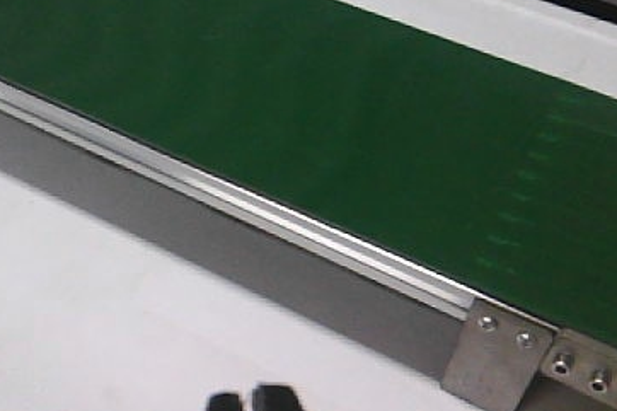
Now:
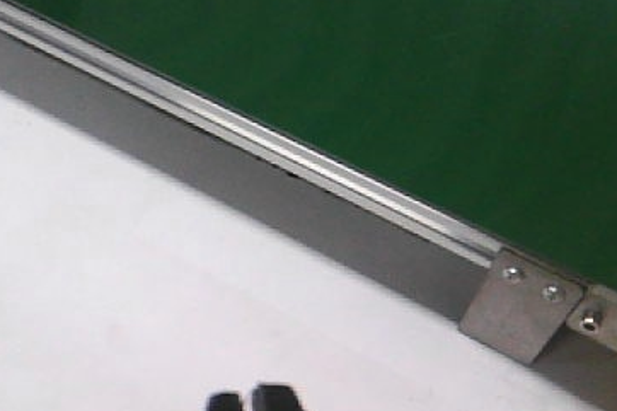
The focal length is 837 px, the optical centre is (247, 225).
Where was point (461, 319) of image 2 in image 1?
[442, 377]
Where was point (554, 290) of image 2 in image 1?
[527, 337]
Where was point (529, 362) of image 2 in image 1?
out of view
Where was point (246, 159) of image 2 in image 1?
[235, 233]
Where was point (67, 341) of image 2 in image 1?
[65, 402]
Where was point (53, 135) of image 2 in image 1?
[54, 213]
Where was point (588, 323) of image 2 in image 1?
[560, 365]
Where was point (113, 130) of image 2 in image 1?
[110, 208]
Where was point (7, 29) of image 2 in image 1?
[15, 114]
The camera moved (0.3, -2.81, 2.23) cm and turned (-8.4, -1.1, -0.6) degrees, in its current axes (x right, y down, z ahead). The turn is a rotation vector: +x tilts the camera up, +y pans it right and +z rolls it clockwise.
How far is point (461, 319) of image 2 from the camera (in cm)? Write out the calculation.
Match in image 1: (442, 377)
Lens distortion: small
Without the rotation = (442, 377) rotated by (8.4, 1.1, 0.6) degrees = (455, 255)
Parallax in y = 255 − 319 = -64 px
Pixels from centre = 255 − 225 = 30 px
Depth = (focal length × move down − pixels from centre × move ahead) / parallax = (837 × (-2.81) − 30 × 2.23) / (-64) = (-2351.97 − 66.9) / (-64) = -2418.87 / (-64) = 37.8 cm
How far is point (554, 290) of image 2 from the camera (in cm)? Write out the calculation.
Match in image 1: (527, 337)
Lens distortion: small
Without the rotation = (527, 337) rotated by (8.4, 1.1, 0.6) degrees = (542, 217)
Parallax in y = 217 − 290 = -73 px
Pixels from centre = 217 − 225 = -8 px
Depth = (focal length × move down − pixels from centre × move ahead) / parallax = (837 × (-2.81) − (-8) × 2.23) / (-73) = (-2351.97 − (-17.84)) / (-73) = -2334.13 / (-73) = 32.0 cm
